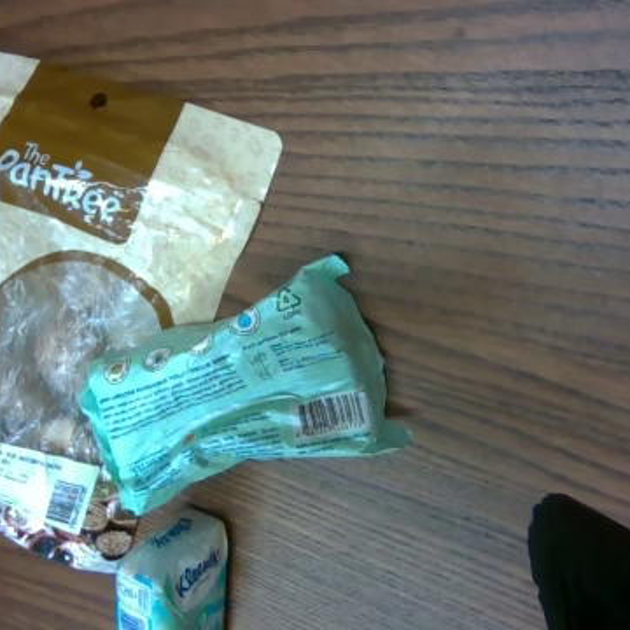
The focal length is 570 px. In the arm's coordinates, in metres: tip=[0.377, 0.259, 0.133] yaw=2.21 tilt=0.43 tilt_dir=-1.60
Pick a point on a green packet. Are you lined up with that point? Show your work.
Green packet: at (254, 385)
Spot straight below the gripper: (377, 348)
Error right in the image: about -0.044 m
Error up in the image: about -0.014 m
Image right, in the arm's axes = (cos(yaw), sin(yaw)) = (cos(2.21), sin(2.21)) = (-0.597, 0.803)
Image up, in the arm's axes = (-sin(yaw), cos(yaw)) = (-0.803, -0.597)
Move = error right * image right + error up * image up = -0.044 * (-0.597, 0.803) + (-0.014) * (-0.803, -0.597) = (0.038, -0.027) m
Target = tip + move = (0.377, 0.259) + (0.038, -0.027) = (0.415, 0.232) m
Distance to move = sqrt(0.038^2 + (-0.027)^2) = 0.047 m
Lined up (within 0.02 m)? 0.047 >= 0.02, so no
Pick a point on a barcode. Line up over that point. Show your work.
Barcode: at (336, 413)
Spot straight below the gripper: (377, 348)
Error right in the image: about -0.012 m
Error up in the image: about -0.022 m
Image right, in the arm's axes = (cos(yaw), sin(yaw)) = (cos(2.21), sin(2.21)) = (-0.597, 0.803)
Image up, in the arm's axes = (-sin(yaw), cos(yaw)) = (-0.803, -0.597)
Move = error right * image right + error up * image up = -0.012 * (-0.597, 0.803) + (-0.022) * (-0.803, -0.597) = (0.025, 0.003) m
Target = tip + move = (0.377, 0.259) + (0.025, 0.003) = (0.402, 0.262) m
Distance to move = sqrt(0.025^2 + 0.003^2) = 0.025 m
Lined up before the move (within 0.02 m)? 0.025 >= 0.02, so no
